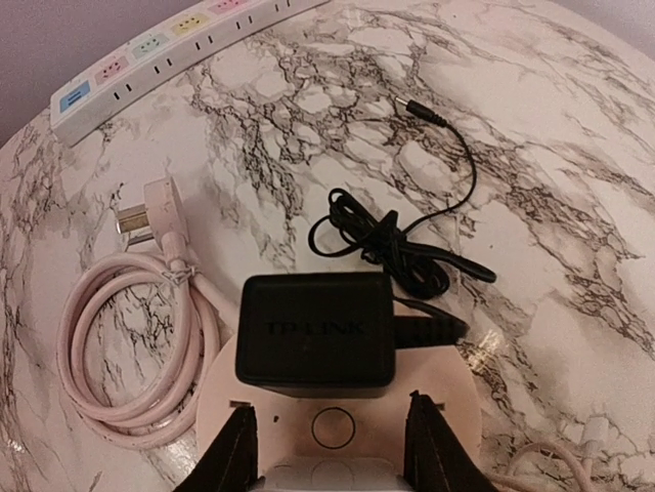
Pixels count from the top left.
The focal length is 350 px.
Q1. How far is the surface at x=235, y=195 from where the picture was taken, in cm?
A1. 17.2 cm

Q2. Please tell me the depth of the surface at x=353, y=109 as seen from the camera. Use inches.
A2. 7.4 in

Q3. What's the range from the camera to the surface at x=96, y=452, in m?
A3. 0.122 m

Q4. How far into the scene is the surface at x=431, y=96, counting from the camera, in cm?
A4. 18.5 cm

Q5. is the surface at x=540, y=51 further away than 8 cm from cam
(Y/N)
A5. Y

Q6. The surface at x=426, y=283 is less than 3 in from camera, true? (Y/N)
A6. N

